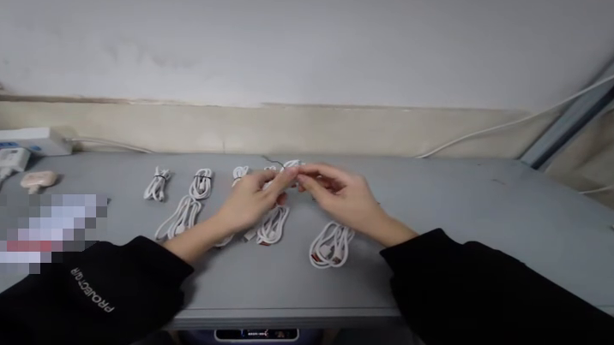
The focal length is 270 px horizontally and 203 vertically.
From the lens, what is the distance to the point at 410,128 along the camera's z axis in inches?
22.85

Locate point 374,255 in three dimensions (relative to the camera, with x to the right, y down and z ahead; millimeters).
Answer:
(77, 129, 326)

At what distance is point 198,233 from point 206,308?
0.304 ft

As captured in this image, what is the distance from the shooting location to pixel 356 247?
33.8cm

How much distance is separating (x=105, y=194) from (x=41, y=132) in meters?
0.21

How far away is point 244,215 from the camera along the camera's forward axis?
0.868ft

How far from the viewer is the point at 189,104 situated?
0.47 m

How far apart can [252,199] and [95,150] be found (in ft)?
1.45

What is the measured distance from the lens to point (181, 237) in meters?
0.24

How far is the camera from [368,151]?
0.60 m

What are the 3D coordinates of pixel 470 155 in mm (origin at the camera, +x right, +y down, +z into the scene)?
(340, -44, 649)

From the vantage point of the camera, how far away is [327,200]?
0.953 feet

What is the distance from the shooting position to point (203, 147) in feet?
1.75

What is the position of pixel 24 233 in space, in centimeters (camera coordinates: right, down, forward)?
(-33.7, 9.5, 26.6)

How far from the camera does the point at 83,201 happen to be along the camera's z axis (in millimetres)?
329
